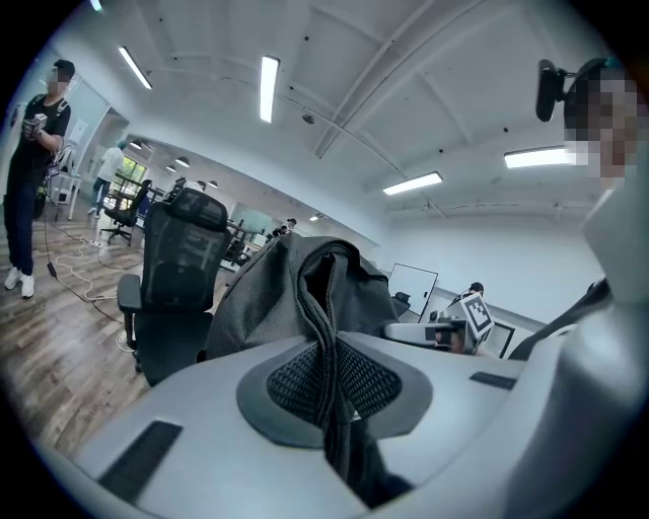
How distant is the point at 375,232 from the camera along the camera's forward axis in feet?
13.78

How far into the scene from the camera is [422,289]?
2.72 m

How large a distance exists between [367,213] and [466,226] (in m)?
2.43

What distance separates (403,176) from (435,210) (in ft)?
3.69

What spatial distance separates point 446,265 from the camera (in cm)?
256.3

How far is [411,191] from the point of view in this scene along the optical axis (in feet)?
9.72

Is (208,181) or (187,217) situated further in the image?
(208,181)

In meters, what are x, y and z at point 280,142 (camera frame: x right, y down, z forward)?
(-1.083, -2.750, 3.018)

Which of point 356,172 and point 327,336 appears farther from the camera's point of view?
point 356,172

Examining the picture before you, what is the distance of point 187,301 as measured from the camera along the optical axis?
71.2 cm

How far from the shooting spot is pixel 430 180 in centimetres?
189.2

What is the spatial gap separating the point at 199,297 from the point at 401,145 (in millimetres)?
3399

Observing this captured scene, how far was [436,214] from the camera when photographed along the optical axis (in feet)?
10.00

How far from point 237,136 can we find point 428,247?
5061 mm

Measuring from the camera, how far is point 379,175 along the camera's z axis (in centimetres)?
320.7

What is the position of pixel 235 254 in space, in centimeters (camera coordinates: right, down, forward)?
(-190.4, -7.9, 294.4)

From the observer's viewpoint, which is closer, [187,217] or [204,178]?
[187,217]

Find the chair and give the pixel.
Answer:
(177, 273)
